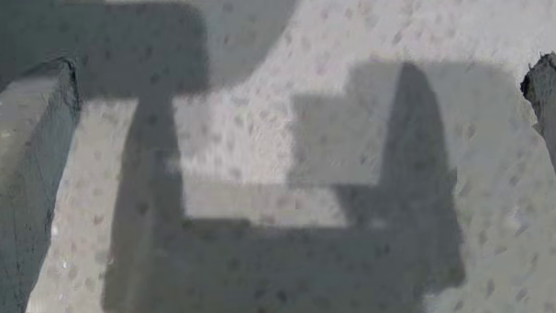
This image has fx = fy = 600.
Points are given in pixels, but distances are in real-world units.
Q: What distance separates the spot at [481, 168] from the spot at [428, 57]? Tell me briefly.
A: They're about 40 millimetres apart.
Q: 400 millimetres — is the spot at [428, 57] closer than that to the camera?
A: Yes
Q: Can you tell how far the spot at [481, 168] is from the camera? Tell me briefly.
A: Roughly 187 millimetres.
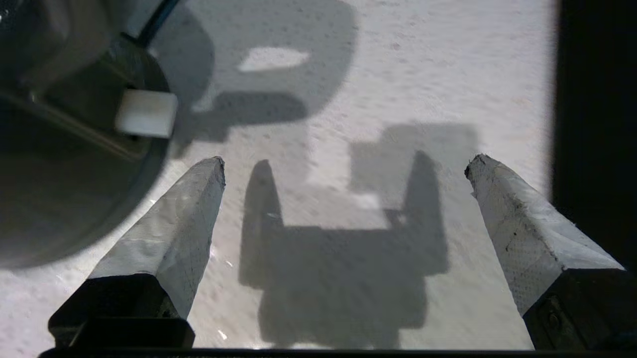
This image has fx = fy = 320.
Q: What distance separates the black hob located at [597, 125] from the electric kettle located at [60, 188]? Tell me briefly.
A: They're about 260 millimetres apart.
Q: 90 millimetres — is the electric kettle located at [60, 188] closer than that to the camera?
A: No
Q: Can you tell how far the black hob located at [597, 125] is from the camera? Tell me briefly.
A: Roughly 177 millimetres.
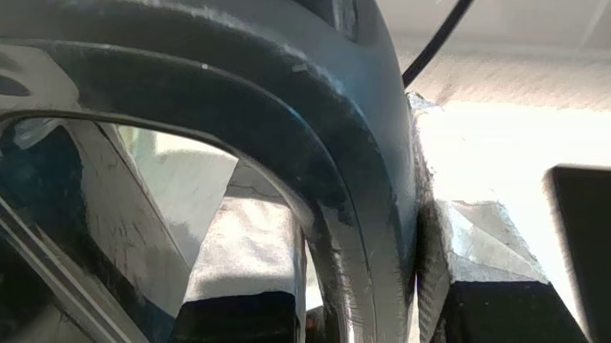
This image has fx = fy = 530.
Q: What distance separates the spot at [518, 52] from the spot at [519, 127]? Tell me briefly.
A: They're about 59 millimetres apart.
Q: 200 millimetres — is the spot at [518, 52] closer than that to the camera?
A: No
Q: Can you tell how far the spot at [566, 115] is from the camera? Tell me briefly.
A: Roughly 373 millimetres.
